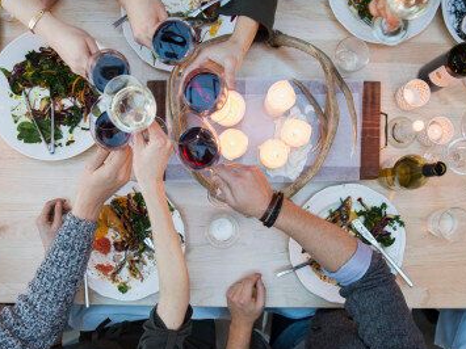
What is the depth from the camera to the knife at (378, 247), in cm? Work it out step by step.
Edge pixels: (352, 220), (413, 284)
True size across the line of sight ≈ 28.2 cm
Size in the image = sqrt((413 - 352)^2 + (284 - 220)^2) = 88 px
Focal length ≈ 500 px
Distance = focal length * true size / size in the image = 500 * 28.2 / 88 = 160.2 cm
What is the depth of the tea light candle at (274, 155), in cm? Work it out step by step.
Edge pixels: (258, 152), (290, 152)
True size across the line of sight ≈ 9.7 cm
Size in the image = 290 - 258 = 32 px
Distance = focal length * true size / size in the image = 500 * 9.7 / 32 = 151.6 cm
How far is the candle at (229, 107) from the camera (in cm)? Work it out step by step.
Edge pixels: (241, 94), (218, 125)
True size across the line of sight ≈ 11.5 cm
Size in the image = sqrt((241 - 218)^2 + (125 - 94)^2) = 39 px
Distance = focal length * true size / size in the image = 500 * 11.5 / 39 = 147.4 cm
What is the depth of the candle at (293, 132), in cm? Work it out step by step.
Edge pixels: (278, 133), (311, 132)
True size across the line of sight ≈ 9.9 cm
Size in the image = sqrt((311 - 278)^2 + (133 - 132)^2) = 33 px
Distance = focal length * true size / size in the image = 500 * 9.9 / 33 = 150.0 cm
